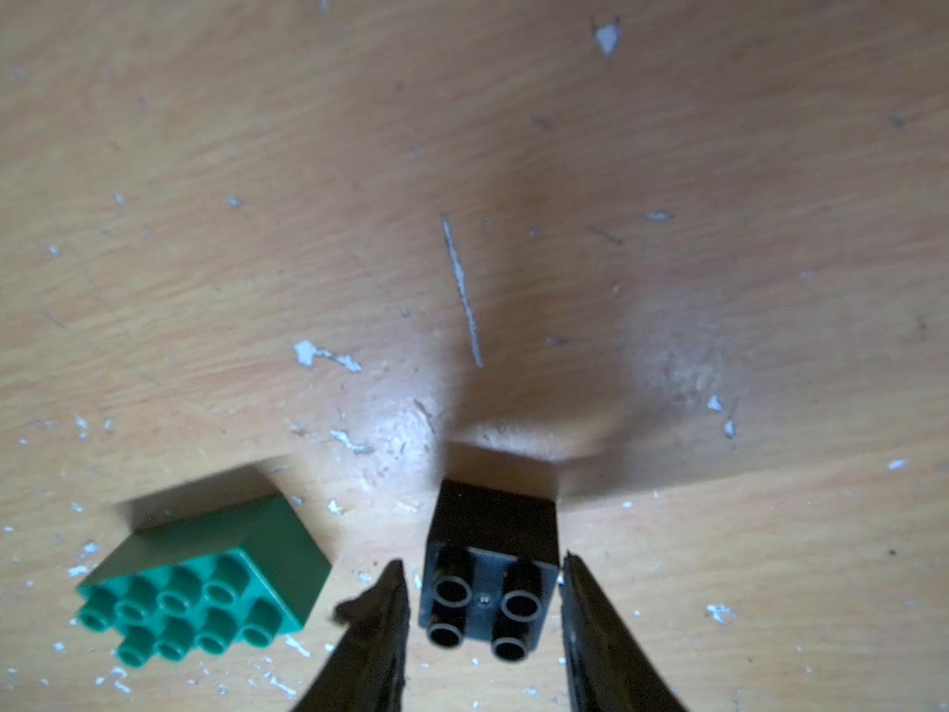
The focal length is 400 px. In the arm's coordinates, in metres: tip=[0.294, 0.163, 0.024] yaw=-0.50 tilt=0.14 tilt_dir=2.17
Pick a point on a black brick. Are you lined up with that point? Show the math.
Black brick: pixel (489, 556)
Going straight down, the gripper lands at: (476, 580)
Error right in the picture ≈ 0.003 m
Error up in the picture ≈ 0.009 m
Picture right, in the arm's axes = (cos(yaw), sin(yaw)) = (cos(-0.50), sin(-0.50)) = (0.878, -0.479)
Picture up, in the arm's axes = (-sin(yaw), cos(yaw)) = (0.479, 0.878)
Move = error right × picture right + error up × picture up = 0.003 × (0.878, -0.479) + 0.009 × (0.479, 0.878) = (0.007, 0.006) m
New position = tip + move = (0.294, 0.163) + (0.007, 0.006) = (0.301, 0.169) m
Distance to move = √(0.007² + 0.006²) = 0.009 m
Lined up (within 0.02 m)? 0.009 < 0.02, so yes
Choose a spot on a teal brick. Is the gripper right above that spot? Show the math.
Teal brick: pixel (219, 574)
Going straight down, the gripper lands at: (476, 580)
Error right in the picture ≈ -0.066 m
Error up in the picture ≈ -0.005 m
Picture right, in the arm's axes = (cos(yaw), sin(yaw)) = (cos(-0.50), sin(-0.50)) = (0.878, -0.479)
Picture up, in the arm's axes = (-sin(yaw), cos(yaw)) = (0.479, 0.878)
Move = error right × picture right + error up × picture up = -0.066 × (0.878, -0.479) + (-0.005) × (0.479, 0.878) = (-0.060, 0.027) m
New position = tip + move = (0.294, 0.163) + (-0.060, 0.027) = (0.234, 0.190) m
Distance to move = √((-0.060)² + 0.027²) = 0.066 m
Lined up (within 0.02 m)? 0.066 ≥ 0.02, so no
